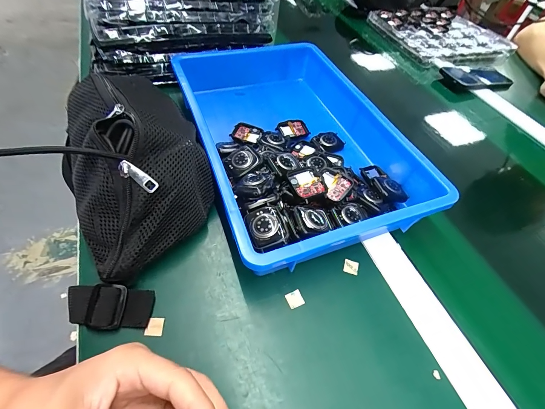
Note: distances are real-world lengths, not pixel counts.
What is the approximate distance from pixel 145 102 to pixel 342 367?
365 mm

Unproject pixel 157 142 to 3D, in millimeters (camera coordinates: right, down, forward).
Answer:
(-110, -59, 265)

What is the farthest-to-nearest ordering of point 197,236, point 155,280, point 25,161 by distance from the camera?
point 25,161 > point 197,236 > point 155,280

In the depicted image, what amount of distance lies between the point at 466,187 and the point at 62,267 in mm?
1399

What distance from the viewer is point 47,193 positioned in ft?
3.731

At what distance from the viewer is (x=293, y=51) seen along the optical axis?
483 millimetres

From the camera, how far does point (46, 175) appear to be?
1107mm

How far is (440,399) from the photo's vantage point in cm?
24.0

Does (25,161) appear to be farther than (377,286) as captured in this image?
Yes

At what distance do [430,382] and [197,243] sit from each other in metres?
0.260

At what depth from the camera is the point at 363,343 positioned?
0.264m

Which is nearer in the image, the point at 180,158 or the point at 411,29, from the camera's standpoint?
the point at 180,158

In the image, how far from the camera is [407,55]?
70.5cm

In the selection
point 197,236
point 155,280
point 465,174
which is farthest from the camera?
point 465,174

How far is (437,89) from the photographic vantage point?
0.641 m

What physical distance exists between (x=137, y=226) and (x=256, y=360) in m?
0.163

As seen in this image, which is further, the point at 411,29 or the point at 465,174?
the point at 465,174

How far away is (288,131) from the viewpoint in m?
0.423

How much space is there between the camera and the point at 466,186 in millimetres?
921

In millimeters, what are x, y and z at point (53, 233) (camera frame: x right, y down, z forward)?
(-813, 107, 1030)

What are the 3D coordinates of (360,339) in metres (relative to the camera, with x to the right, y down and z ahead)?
(0.084, 0.129, 0.267)

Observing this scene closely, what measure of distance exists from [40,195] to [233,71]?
1.124 meters

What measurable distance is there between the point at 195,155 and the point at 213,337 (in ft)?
0.591
